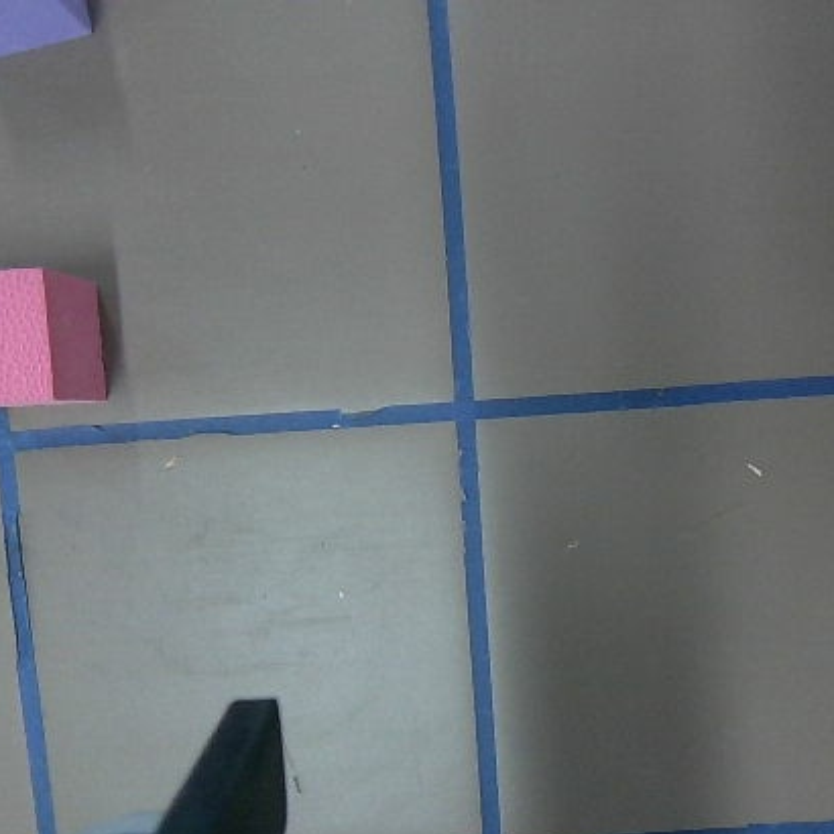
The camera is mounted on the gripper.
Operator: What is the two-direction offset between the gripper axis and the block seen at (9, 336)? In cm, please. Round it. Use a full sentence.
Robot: In the gripper's frame, pointing the fingers straight at the block seen at (9, 336) calls for a shift of 24 cm to the left and 5 cm up.
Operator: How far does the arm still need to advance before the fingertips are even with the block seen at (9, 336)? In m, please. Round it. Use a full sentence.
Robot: The approach-axis offset between the TCP and the block seen at (9, 336) is 0.27 m.
